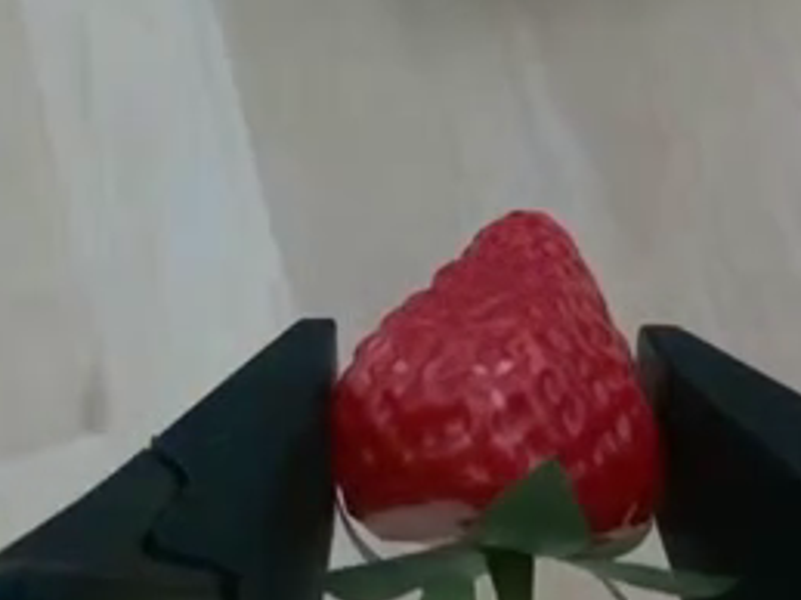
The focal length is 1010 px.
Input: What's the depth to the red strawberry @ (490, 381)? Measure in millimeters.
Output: 86 millimeters
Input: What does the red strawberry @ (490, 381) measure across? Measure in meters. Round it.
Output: 0.03 meters
